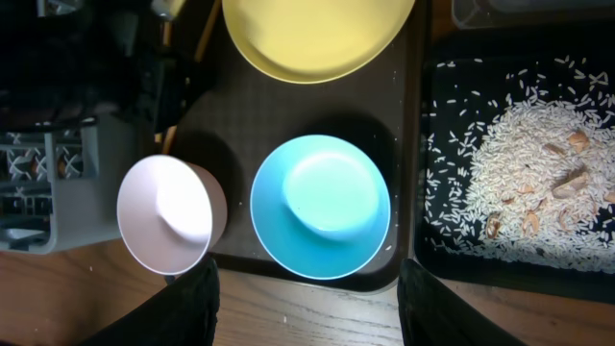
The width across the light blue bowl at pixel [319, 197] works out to 4.8 in.
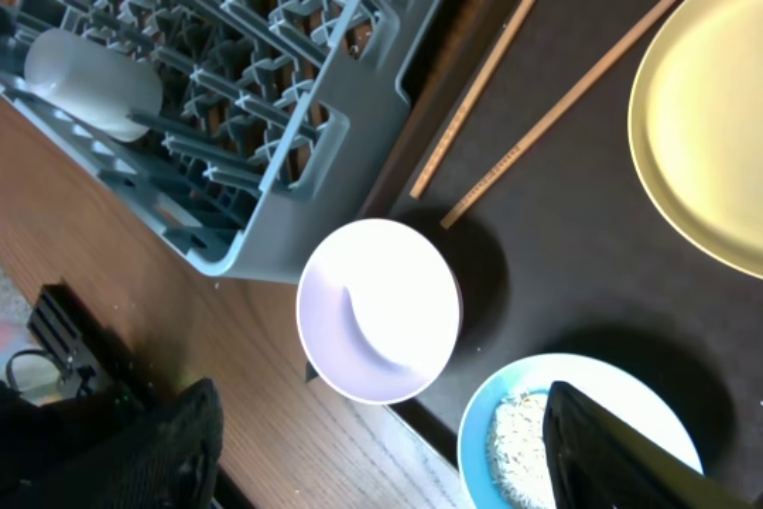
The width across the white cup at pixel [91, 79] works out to 2.5 in.
